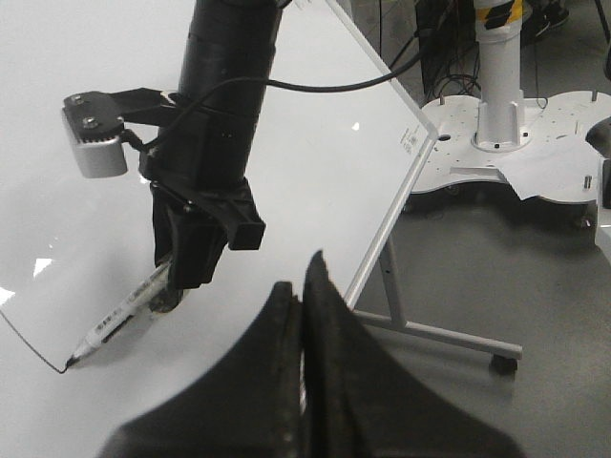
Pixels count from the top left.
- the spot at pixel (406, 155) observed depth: 711 millimeters
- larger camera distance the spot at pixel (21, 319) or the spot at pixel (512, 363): the spot at pixel (512, 363)
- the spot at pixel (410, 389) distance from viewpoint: 71 millimeters
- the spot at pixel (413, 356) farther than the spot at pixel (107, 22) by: 831 millimeters
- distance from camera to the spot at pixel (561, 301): 1321 millimeters
